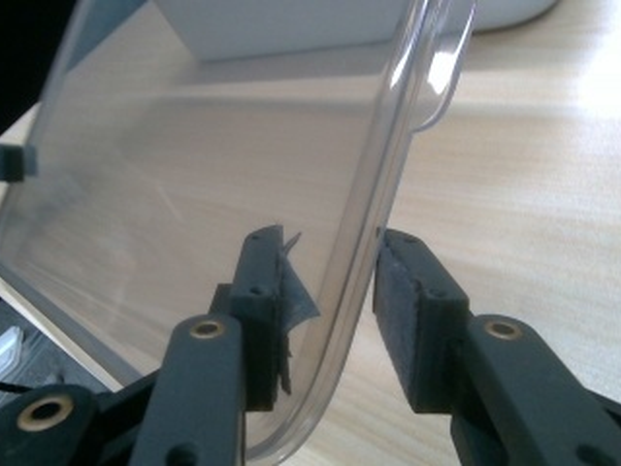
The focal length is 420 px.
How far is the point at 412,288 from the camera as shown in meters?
0.080

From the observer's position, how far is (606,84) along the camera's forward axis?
189 mm

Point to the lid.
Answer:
(200, 166)

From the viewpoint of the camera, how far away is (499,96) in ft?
0.686

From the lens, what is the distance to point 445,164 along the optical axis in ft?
0.647

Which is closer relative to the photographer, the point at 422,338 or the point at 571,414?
the point at 571,414

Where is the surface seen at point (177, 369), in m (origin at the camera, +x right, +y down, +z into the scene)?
(-0.020, 0.020, 0.061)

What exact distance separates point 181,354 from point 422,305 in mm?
42

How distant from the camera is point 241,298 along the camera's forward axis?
75 millimetres

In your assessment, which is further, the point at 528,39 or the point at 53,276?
the point at 53,276

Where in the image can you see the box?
(288, 24)

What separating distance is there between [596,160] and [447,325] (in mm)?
136

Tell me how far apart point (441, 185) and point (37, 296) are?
251 mm

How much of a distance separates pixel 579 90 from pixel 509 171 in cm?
5.3

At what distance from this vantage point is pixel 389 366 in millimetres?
154

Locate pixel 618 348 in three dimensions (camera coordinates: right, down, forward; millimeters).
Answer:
(93, 35, 131)

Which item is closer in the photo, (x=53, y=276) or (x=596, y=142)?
(x=596, y=142)

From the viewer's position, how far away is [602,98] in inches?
7.30

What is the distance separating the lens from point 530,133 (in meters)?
0.189
